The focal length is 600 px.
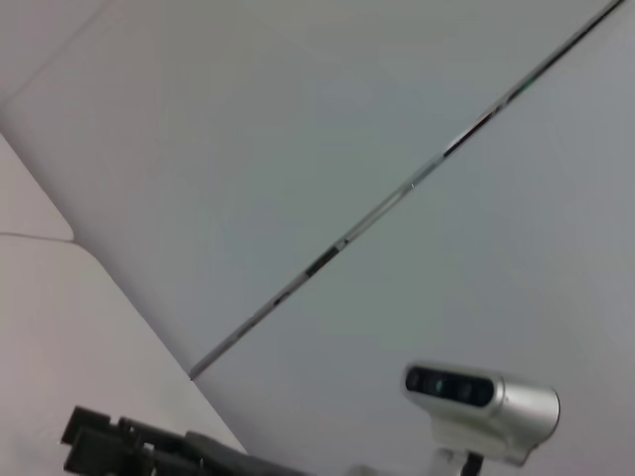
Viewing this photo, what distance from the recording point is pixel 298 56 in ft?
2.054

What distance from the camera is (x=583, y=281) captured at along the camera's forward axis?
56.8cm

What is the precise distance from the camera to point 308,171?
622mm

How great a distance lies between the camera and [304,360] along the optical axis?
2.032ft

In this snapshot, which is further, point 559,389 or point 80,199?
point 80,199

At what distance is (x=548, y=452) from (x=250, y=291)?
32.7cm

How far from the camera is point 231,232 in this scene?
0.638 meters

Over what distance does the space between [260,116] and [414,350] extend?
28.7cm

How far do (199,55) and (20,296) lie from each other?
314 mm

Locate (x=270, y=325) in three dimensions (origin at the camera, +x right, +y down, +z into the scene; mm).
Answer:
(-42, 87, 627)

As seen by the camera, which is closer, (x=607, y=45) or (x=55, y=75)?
(x=607, y=45)

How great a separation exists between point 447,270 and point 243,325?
0.711 feet

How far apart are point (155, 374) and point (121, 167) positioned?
0.778 feet

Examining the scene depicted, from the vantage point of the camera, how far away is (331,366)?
24.17 inches

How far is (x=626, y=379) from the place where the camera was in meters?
0.560

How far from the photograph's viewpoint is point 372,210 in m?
0.609

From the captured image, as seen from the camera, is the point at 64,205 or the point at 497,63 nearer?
the point at 497,63

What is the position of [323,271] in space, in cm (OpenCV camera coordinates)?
(1.3, 3.0, 61.8)

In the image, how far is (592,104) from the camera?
0.568 meters

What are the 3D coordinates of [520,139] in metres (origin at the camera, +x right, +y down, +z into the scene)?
(0.200, -0.098, 0.580)

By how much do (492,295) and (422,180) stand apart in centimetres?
13.0
